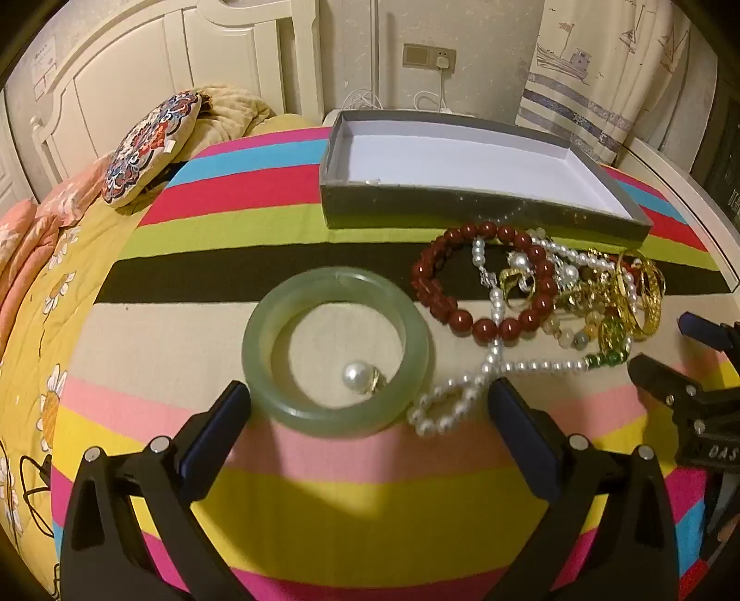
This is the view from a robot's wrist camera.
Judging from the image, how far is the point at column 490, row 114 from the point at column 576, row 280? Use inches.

Approx. 39.5 inches

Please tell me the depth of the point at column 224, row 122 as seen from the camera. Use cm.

Approx. 58.2 centimeters

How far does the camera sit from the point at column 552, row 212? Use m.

Approx. 0.159 meters

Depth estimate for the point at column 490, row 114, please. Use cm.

Approx. 80.5 centimeters

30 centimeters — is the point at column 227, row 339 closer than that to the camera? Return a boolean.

True

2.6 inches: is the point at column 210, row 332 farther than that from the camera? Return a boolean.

True

